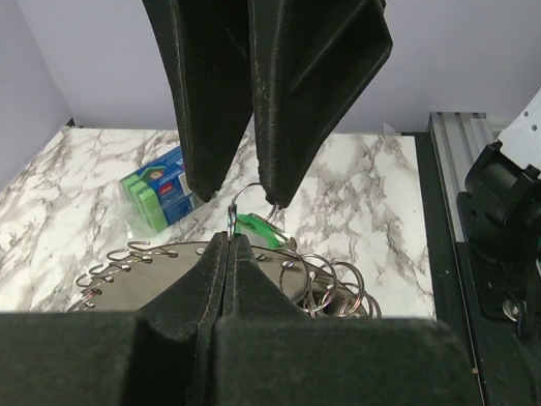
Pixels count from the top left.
Report the depth value at the spot at (113, 57).
about 75.8 cm

Depth-wise, which is further back, the spot at (265, 71) or the spot at (134, 76)?
the spot at (134, 76)

depth from camera for the spot at (140, 26)
about 70.5 cm

Say how far the spot at (140, 26) is from the spot at (393, 115).
about 48.9 cm

Taking 30 cm as the threshold, is the spot at (462, 142) beyond it from the camera?
yes

Based on this photo, what's the distance between the spot at (134, 76) and the spot at (113, 57)?
about 5.2 cm

Let me know the depth of the spot at (393, 115).
about 75.5 cm

